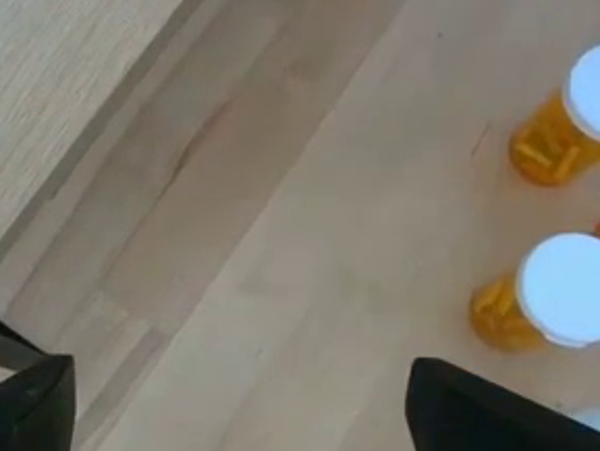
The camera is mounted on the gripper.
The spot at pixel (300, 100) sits 36.2 cm from the camera.
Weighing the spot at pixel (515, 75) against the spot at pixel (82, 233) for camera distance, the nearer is the spot at pixel (82, 233).
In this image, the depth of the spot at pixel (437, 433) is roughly 9.8 cm.
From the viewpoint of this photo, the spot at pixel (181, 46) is 36.2 cm away.
